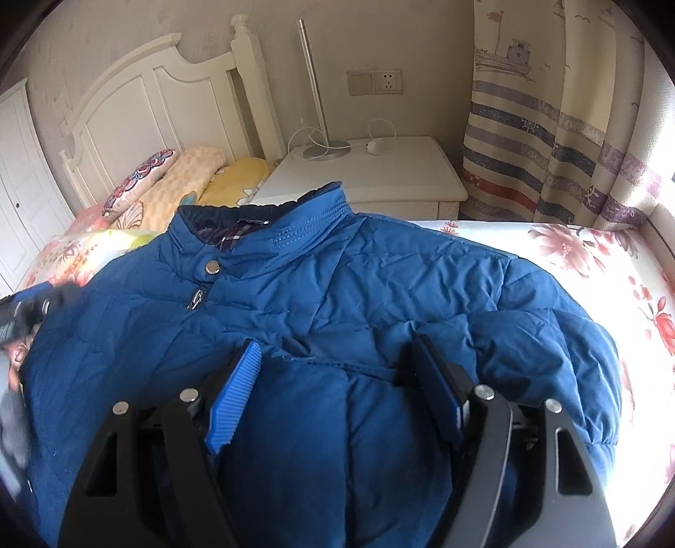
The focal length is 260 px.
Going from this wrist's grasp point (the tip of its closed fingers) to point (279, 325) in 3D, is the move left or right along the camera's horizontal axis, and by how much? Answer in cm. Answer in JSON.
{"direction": "left", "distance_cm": 3.4}

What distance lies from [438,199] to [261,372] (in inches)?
21.36

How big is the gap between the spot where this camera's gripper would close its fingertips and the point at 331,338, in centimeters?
0.7

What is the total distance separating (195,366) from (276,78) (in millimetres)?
909

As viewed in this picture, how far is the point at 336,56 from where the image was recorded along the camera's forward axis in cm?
60.2

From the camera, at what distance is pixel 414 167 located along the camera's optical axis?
610 mm

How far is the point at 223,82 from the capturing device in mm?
653

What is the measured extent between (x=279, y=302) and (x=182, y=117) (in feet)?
3.407

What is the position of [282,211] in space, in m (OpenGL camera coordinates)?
(-0.049, 0.060, -0.229)

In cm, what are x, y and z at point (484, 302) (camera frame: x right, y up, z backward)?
(8.2, -1.4, -12.7)

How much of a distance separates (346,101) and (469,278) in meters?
0.824

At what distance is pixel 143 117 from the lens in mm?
728

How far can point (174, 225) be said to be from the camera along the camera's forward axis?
240 millimetres

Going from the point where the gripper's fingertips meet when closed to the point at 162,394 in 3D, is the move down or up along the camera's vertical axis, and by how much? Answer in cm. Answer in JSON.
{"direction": "down", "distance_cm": 2.5}

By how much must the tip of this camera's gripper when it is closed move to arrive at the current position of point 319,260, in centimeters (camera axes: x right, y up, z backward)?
(-1.2, 4.8, -4.4)

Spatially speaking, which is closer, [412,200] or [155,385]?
[155,385]

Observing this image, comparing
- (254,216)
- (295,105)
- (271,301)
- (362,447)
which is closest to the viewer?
(362,447)

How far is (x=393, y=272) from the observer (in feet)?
0.506

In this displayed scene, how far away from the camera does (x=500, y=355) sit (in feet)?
0.323

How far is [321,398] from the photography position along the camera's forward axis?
0.102m

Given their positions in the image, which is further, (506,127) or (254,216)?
(506,127)

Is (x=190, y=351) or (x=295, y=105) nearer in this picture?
(x=190, y=351)

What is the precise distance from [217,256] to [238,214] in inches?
2.93

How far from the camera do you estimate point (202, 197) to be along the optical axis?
0.727 metres

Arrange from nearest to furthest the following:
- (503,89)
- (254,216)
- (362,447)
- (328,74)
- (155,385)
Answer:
(362,447) < (155,385) < (254,216) < (503,89) < (328,74)

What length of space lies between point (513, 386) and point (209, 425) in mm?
118

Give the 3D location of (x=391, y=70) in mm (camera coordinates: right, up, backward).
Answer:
(174, 660, -620)
